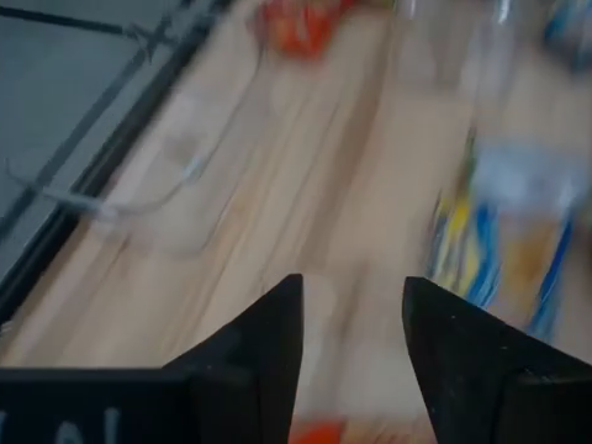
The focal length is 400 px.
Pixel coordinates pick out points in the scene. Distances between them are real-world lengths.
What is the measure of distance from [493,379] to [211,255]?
0.363 m

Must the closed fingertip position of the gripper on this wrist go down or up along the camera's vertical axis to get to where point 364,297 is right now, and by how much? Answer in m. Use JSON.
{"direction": "down", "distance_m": 0.049}

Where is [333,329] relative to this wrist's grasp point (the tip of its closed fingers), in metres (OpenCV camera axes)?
(0.016, 0.075, 0.243)

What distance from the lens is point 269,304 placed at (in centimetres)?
8.5

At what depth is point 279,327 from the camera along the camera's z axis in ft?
0.242

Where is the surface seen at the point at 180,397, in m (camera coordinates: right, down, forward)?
(-0.010, 0.015, 0.035)

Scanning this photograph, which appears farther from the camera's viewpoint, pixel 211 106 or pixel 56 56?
pixel 56 56

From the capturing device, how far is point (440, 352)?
0.254 ft

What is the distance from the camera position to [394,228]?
1.300 ft

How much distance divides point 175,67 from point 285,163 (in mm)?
231

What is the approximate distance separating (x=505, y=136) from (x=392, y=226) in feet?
0.592

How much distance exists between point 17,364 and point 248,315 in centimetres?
39.1

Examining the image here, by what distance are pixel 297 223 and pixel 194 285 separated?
11.8cm

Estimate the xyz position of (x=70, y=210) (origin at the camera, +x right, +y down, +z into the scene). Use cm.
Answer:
(-24.4, -1.3, 44.8)

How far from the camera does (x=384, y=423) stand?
30.9cm

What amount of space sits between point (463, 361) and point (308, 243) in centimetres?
32.9

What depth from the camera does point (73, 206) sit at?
450 millimetres

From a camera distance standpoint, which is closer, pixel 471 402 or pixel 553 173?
pixel 471 402

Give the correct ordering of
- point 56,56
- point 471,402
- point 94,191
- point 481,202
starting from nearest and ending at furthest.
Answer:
point 471,402, point 481,202, point 94,191, point 56,56

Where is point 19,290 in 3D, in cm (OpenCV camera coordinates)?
(-27.0, 6.7, 40.6)

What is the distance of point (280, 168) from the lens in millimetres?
452

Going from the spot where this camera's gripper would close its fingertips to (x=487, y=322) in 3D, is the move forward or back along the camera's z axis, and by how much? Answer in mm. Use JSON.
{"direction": "back", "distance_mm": 34}

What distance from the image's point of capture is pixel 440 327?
77 mm

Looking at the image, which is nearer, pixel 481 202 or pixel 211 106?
pixel 481 202

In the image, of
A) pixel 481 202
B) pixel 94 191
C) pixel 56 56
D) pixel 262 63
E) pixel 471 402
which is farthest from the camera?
pixel 56 56

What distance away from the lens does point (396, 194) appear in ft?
1.369

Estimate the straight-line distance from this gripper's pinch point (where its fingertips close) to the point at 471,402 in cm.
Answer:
4.5
